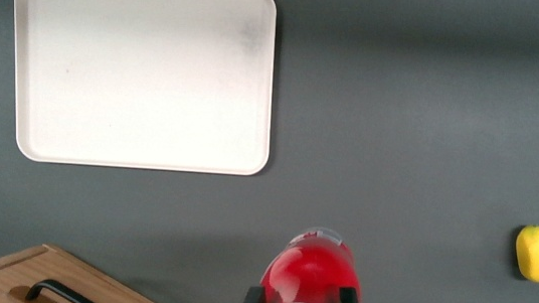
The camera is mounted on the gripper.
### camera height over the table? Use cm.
about 57.5 cm

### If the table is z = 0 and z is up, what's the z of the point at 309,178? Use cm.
about 0.0 cm

